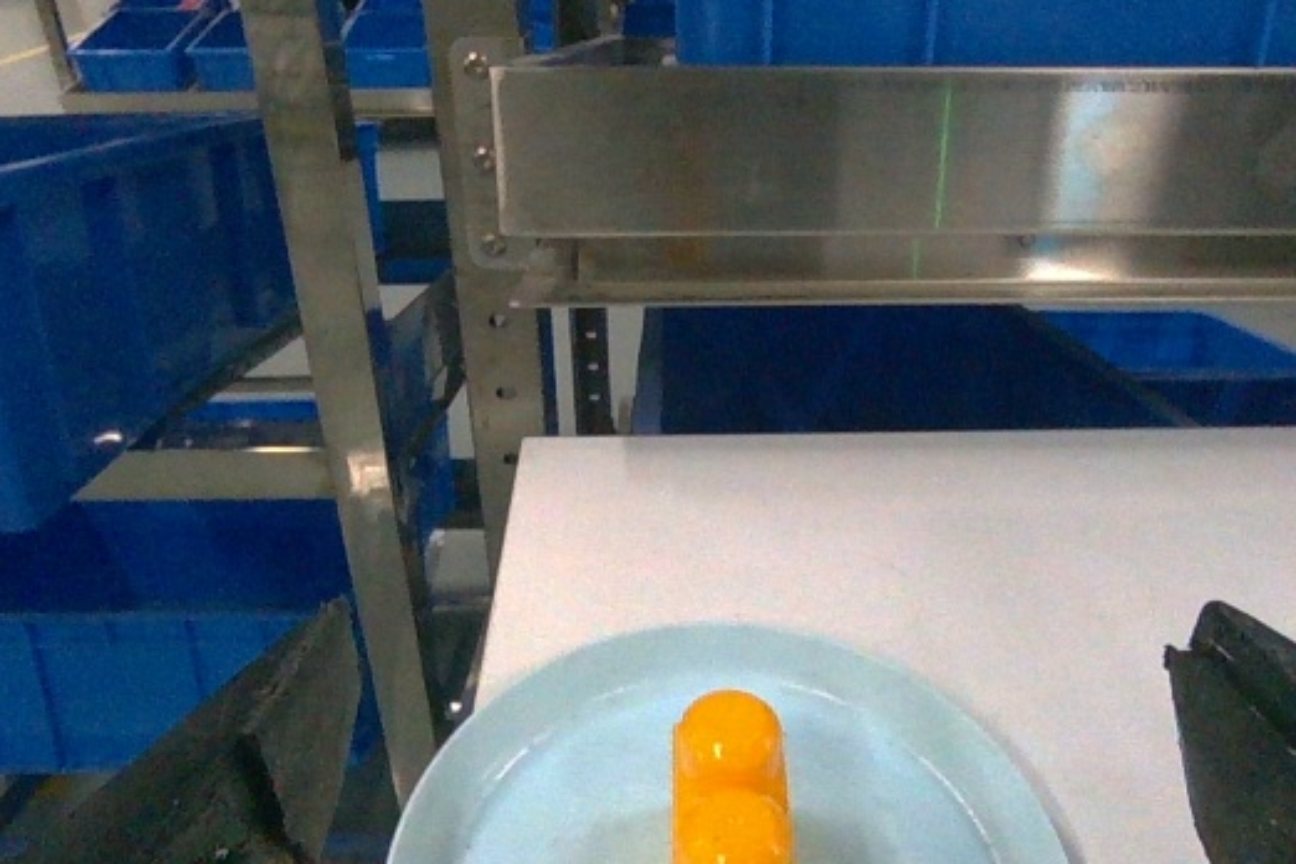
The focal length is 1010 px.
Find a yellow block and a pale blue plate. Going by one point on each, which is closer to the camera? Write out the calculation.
Yellow block: pixel (733, 857), depth ≈ 22.7 cm
Pale blue plate: pixel (532, 857), depth ≈ 28.7 cm
Compare the depths: 22.7 < 28.7
Closer to the camera: yellow block
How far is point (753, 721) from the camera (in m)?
0.256
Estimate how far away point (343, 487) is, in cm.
62.8
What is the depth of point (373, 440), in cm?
60.9
